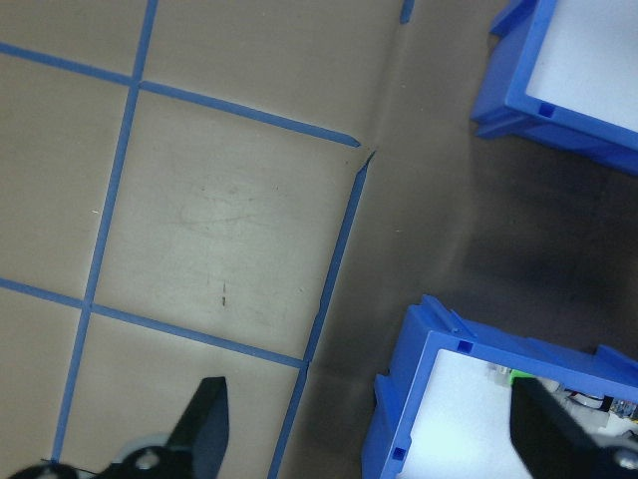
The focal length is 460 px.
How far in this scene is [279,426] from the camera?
498mm

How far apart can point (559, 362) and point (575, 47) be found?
0.858 ft

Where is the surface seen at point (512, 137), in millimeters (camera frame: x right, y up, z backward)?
(187, 101, -455)

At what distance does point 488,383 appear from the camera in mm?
468

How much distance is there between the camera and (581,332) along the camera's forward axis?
477mm

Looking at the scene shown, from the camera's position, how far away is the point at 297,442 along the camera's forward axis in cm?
50.0

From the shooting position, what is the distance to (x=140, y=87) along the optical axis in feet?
1.506

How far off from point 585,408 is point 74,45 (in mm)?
615

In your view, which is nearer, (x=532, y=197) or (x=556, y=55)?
(x=556, y=55)

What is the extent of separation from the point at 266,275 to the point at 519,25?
327 millimetres

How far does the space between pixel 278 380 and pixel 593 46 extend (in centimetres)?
42.8

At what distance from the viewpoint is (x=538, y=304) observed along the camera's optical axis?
1.556 ft

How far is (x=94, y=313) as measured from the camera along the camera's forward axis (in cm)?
48.9

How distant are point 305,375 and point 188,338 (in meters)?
0.130

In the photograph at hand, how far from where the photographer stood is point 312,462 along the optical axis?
1.647ft

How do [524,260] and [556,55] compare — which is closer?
[556,55]

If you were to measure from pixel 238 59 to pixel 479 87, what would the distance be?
0.238m

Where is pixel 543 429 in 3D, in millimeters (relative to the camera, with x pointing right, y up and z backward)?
(56, -48, -117)

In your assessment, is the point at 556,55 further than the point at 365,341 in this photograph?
No

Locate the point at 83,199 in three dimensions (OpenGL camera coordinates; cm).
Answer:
(-24.7, 4.2, -47.4)

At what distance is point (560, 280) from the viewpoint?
1.544 feet
